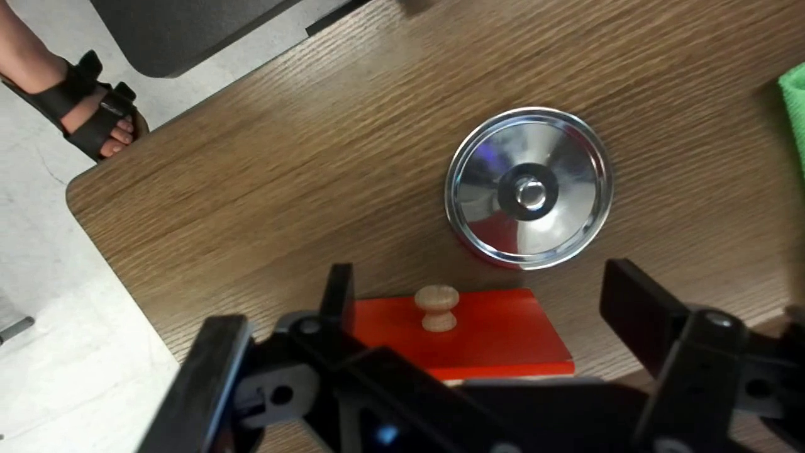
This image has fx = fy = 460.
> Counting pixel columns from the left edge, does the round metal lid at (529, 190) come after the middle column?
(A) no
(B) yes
B
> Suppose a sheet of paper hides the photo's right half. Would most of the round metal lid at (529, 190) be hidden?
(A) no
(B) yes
B
